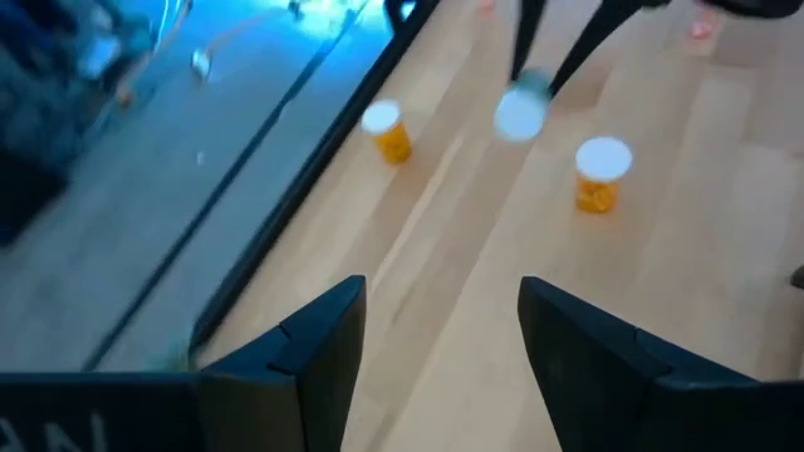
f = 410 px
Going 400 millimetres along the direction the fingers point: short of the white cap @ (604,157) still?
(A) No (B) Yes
A

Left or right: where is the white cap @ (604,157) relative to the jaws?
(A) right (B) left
A

